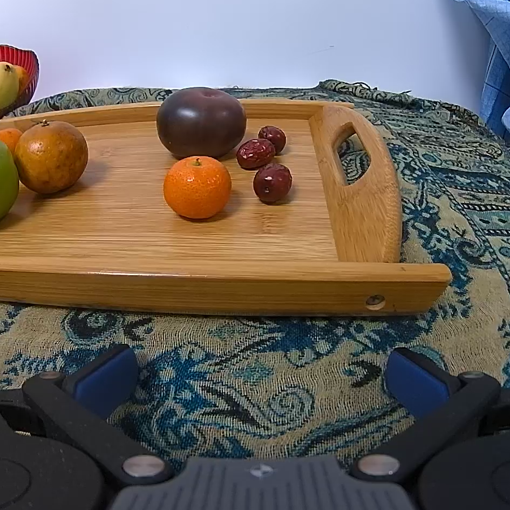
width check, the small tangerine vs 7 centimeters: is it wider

Nope

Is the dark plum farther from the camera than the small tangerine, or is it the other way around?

The dark plum is more distant.

